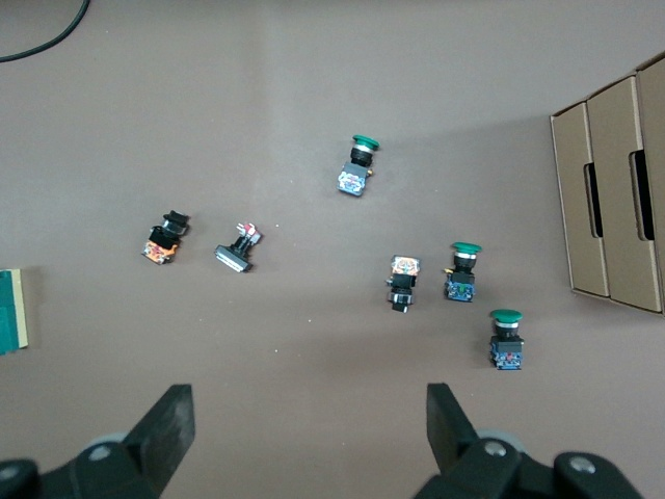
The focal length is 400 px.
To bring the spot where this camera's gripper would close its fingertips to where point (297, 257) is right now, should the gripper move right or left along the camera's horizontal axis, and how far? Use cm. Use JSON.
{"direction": "left", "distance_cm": 4.3}

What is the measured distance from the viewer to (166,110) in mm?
582

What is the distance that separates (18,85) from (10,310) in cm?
33.4

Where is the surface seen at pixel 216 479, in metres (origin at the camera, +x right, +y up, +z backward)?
(-0.182, -0.351, -0.611)

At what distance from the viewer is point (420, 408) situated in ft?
1.91

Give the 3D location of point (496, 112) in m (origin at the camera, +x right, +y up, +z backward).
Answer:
(0.222, 0.191, -0.552)

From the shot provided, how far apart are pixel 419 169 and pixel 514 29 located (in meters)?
0.23

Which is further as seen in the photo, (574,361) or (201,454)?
(201,454)

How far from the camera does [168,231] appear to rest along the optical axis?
1.854ft

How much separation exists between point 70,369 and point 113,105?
1.335 feet

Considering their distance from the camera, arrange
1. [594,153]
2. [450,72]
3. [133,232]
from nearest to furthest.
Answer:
[594,153] → [450,72] → [133,232]

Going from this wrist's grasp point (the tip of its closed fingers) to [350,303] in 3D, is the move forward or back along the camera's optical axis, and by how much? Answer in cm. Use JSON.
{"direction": "forward", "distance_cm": 41.7}

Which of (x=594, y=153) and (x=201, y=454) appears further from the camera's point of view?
(x=201, y=454)

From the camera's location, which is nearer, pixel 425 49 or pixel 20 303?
pixel 425 49

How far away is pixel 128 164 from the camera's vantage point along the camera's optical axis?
0.59 meters

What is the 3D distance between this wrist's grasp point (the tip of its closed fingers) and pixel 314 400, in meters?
0.46

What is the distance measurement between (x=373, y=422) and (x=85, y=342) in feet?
1.49

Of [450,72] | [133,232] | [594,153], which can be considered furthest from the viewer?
[133,232]

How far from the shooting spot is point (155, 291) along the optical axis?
23.57 inches

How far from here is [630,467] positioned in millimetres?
568

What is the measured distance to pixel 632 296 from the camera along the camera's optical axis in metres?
0.43

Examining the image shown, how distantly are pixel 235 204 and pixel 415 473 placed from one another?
476mm

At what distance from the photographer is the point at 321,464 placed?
0.60 metres

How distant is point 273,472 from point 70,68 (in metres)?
0.68

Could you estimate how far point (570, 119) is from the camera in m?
0.50

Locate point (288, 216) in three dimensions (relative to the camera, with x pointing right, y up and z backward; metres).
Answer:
(-0.067, 0.049, -0.579)

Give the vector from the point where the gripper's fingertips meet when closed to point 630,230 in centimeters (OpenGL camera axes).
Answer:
(32.2, 8.2, -25.6)
